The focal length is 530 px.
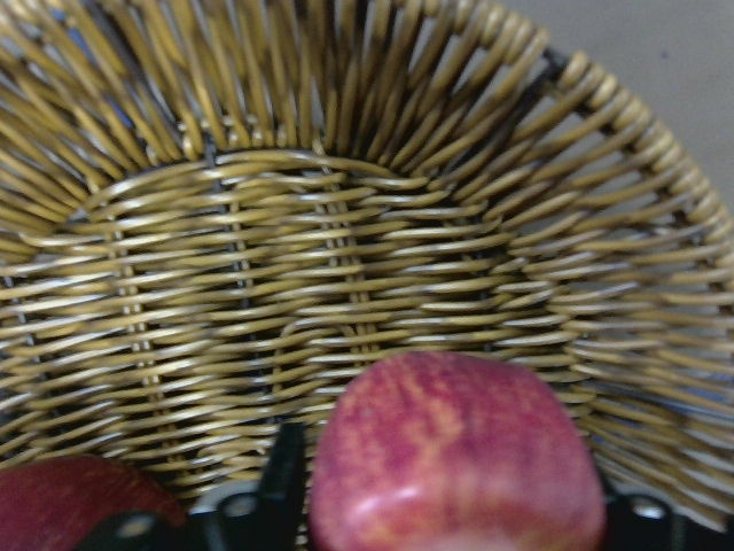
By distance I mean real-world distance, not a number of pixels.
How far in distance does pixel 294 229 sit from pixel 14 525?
0.307ft

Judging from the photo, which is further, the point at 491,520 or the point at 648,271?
the point at 648,271

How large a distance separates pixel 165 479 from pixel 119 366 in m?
0.037

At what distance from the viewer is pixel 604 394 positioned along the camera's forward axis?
0.155 meters

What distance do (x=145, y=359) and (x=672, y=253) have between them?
13.9 cm

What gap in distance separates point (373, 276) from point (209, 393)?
0.194 ft

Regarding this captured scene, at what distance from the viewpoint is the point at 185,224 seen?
143 mm

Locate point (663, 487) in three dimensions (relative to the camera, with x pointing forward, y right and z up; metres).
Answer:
(0.148, 0.082, -0.058)

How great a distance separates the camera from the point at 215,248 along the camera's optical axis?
0.147 meters

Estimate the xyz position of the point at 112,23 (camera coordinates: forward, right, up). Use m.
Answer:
(0.107, -0.052, 0.051)

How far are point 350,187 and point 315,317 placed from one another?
0.124 ft

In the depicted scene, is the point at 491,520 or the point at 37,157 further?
the point at 37,157

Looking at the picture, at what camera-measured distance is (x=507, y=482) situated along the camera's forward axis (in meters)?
0.098

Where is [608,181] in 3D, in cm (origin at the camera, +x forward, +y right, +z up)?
(11.7, 5.3, 2.1)

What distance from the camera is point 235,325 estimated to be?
15.0 centimetres

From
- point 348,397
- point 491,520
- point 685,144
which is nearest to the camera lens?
point 491,520

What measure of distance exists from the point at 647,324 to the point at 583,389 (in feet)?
0.101

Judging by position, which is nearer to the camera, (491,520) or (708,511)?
(491,520)

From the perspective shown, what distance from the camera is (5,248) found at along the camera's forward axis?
13.8 cm

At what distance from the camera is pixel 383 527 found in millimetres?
97

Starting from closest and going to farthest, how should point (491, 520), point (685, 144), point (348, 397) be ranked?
1. point (491, 520)
2. point (348, 397)
3. point (685, 144)

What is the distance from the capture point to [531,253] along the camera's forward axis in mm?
143

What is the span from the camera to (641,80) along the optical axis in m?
0.143
